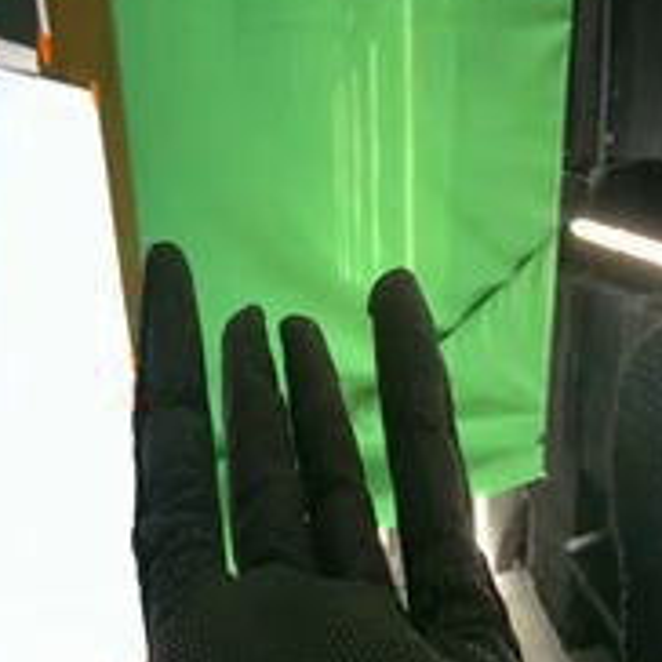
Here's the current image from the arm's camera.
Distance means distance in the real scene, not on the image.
| the point at (230,100)–the point at (332,234) distance | 38 centimetres. |
| the point at (129,92) to the point at (194,67) dist | 19 centimetres. |
| the point at (274,183) distance from lens | 129 centimetres. |
| the point at (561,121) camera depth | 133 centimetres. |
| d(the point at (274,183), the point at (561,121)) | 93 centimetres. |
| camera depth of the point at (230,100) | 124 centimetres. |
| the point at (332,234) range from camera | 132 centimetres. |
